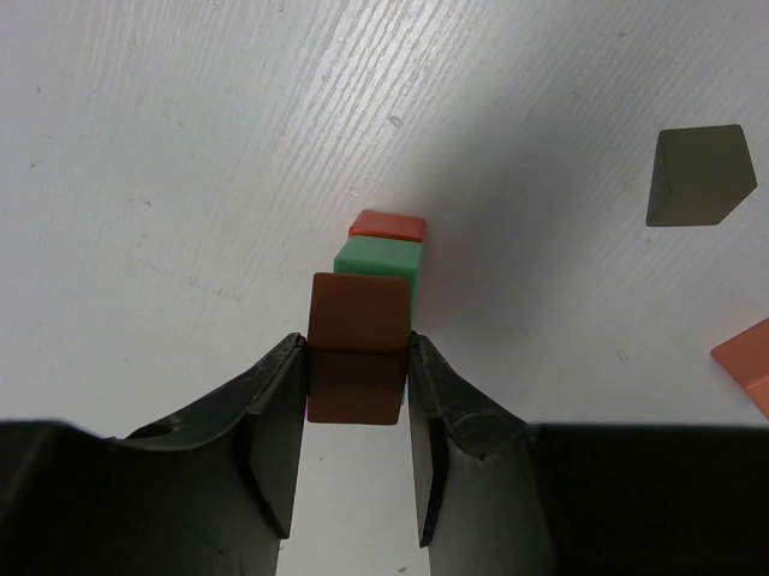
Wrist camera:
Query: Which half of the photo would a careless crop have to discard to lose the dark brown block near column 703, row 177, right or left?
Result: right
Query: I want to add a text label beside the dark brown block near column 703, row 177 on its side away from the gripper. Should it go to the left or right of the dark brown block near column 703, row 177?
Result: right
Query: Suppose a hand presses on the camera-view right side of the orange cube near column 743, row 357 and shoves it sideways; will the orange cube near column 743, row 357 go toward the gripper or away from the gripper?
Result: toward the gripper
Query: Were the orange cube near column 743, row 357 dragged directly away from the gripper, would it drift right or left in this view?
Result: right
